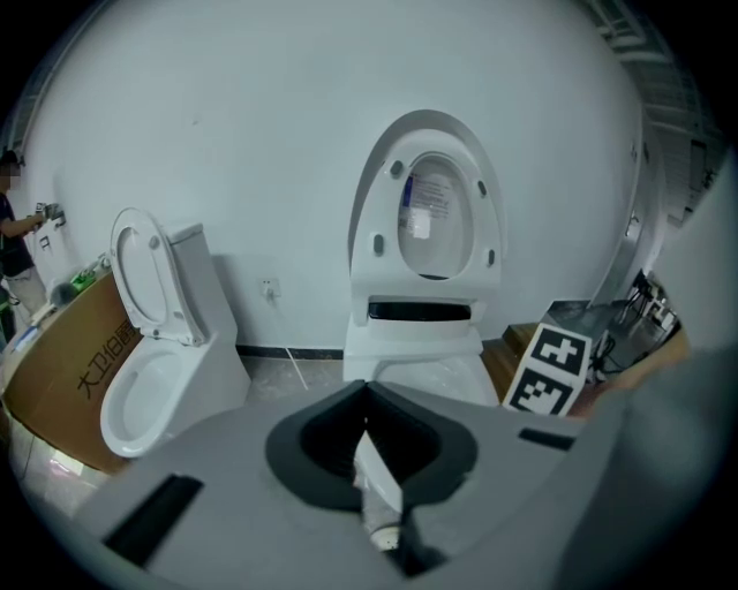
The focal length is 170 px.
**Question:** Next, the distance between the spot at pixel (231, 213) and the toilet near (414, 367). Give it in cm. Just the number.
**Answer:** 78.3

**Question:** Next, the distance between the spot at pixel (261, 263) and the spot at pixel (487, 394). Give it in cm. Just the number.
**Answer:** 80.3

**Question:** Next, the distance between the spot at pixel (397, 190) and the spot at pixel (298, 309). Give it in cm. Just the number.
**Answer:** 56.2

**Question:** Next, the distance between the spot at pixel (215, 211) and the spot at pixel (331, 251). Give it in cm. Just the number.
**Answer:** 42.5

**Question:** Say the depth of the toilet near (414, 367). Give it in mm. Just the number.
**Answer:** 538

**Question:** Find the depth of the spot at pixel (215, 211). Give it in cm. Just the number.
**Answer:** 43.0

